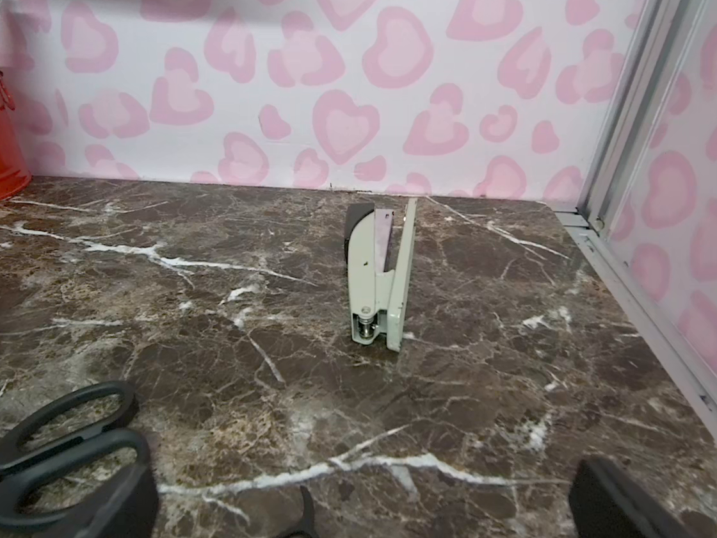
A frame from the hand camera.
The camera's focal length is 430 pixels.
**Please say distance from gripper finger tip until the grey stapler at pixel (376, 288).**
199mm

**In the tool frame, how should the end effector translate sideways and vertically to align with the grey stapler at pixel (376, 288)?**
right 12mm, down 69mm

